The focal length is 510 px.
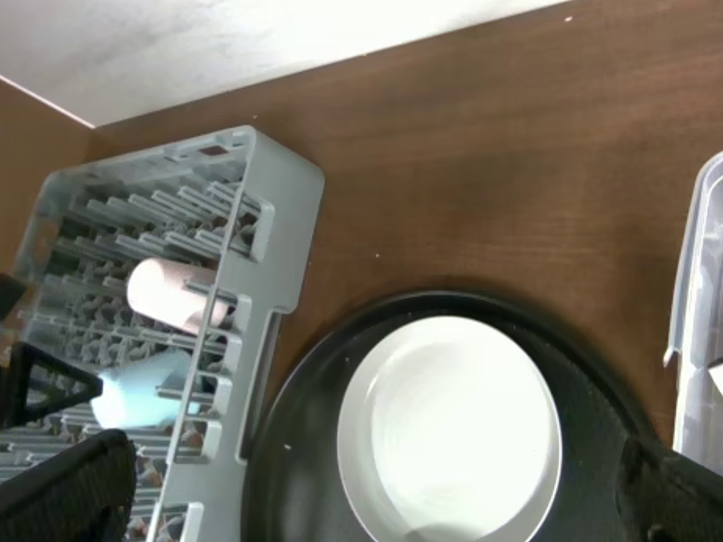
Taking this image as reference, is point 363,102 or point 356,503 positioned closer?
point 356,503

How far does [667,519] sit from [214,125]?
75.9cm

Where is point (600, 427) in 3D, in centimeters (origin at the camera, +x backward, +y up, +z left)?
(-33.4, -10.5, -16.0)

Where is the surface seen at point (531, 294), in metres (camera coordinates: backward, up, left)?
(-0.394, -0.018, -0.134)

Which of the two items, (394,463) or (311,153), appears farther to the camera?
(311,153)

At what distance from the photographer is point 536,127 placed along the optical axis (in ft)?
1.43

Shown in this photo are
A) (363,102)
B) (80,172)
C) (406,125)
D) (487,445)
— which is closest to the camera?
(487,445)

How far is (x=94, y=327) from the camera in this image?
71.6 cm

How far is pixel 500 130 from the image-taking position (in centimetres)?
45.8

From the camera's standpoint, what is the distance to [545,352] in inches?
14.58

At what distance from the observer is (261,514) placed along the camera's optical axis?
0.47m

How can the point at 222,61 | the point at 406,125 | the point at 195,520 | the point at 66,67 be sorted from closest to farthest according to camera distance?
the point at 195,520 < the point at 406,125 < the point at 222,61 < the point at 66,67

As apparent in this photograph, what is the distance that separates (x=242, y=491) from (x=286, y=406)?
8.8cm

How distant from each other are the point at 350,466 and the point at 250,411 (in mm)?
127

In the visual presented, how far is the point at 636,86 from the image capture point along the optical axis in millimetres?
395

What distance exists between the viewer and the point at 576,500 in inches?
13.00

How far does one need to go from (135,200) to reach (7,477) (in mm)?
422

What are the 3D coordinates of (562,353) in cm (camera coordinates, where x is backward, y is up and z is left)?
(-36.1, -6.0, -14.6)

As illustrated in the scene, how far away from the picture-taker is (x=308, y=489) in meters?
0.46

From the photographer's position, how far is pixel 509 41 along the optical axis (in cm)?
47.9

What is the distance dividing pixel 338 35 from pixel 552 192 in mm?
322

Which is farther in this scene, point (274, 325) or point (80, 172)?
point (80, 172)

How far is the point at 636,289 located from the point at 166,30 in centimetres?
61.9
